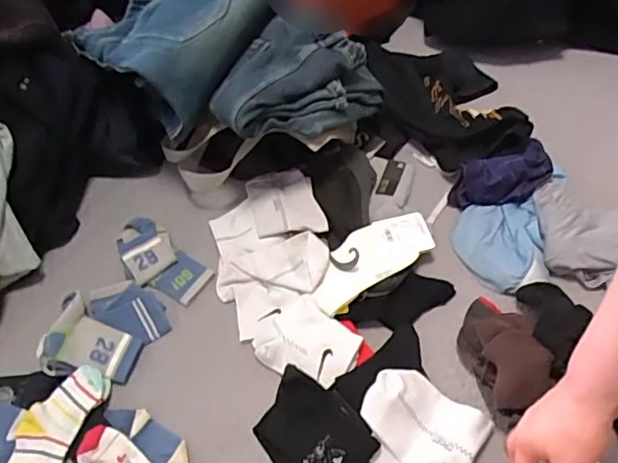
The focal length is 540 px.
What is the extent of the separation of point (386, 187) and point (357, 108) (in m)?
0.130

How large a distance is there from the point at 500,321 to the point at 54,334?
1.844ft

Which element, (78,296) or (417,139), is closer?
(78,296)

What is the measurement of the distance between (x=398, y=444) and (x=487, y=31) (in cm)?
73.5

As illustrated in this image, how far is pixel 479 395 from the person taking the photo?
0.656m

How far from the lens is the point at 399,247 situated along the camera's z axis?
0.741m

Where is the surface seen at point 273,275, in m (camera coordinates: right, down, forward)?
(-0.049, 0.060, 0.750)

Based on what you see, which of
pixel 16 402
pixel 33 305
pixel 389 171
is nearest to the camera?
pixel 16 402

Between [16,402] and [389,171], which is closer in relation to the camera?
[16,402]

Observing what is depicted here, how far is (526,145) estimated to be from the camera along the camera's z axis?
75.5cm

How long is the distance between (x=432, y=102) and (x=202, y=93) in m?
0.385

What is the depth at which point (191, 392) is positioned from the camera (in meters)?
0.678

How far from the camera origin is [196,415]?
65.7cm

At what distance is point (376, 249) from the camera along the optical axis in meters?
0.739

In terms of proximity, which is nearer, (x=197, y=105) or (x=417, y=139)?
(x=197, y=105)

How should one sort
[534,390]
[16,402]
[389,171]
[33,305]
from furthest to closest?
[389,171], [33,305], [16,402], [534,390]

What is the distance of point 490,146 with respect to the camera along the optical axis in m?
0.779

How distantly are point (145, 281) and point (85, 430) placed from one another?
0.208 meters

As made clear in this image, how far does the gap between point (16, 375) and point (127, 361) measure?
144mm

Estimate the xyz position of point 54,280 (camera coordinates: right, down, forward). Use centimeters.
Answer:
(-36.9, 7.1, 78.7)

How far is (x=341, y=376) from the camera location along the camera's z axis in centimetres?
65.4

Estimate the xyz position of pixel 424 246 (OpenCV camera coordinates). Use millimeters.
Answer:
(158, 20, 742)

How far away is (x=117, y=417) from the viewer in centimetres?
66.4
